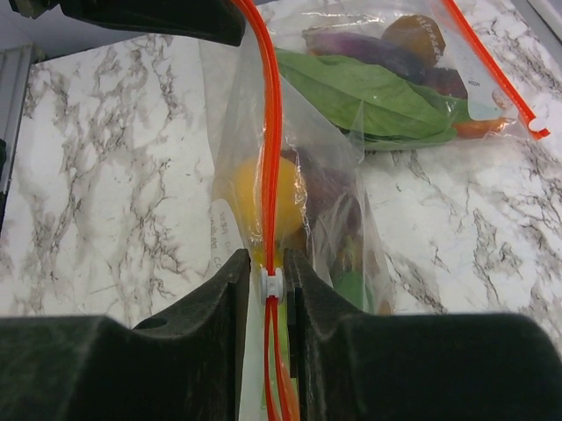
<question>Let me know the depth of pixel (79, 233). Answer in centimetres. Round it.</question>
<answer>40 cm</answer>
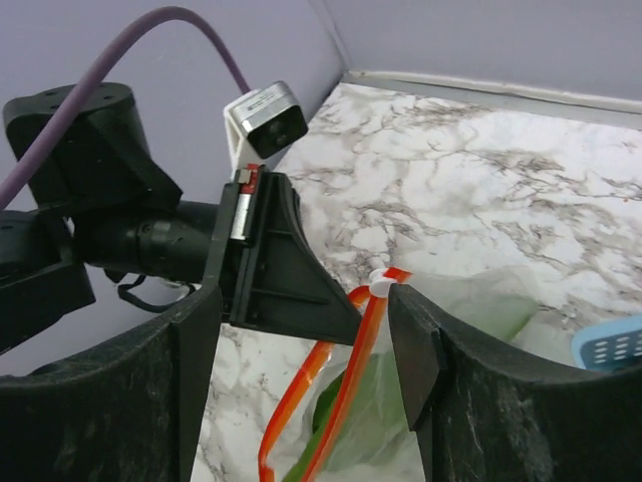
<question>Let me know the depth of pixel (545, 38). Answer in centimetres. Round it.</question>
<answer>46 cm</answer>
